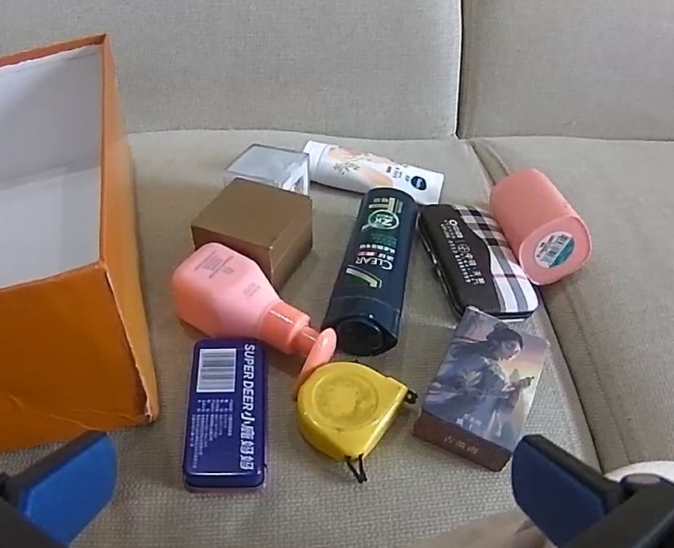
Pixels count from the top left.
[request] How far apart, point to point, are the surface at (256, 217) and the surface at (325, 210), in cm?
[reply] 8.7 cm
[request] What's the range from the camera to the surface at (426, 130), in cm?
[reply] 54.2 cm
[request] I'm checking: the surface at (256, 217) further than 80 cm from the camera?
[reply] nope
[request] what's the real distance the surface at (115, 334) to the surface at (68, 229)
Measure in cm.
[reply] 19.3 cm
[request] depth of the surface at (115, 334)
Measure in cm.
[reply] 25.7 cm
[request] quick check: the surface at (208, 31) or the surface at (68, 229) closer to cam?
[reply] the surface at (68, 229)
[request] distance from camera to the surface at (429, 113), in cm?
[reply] 53.4 cm
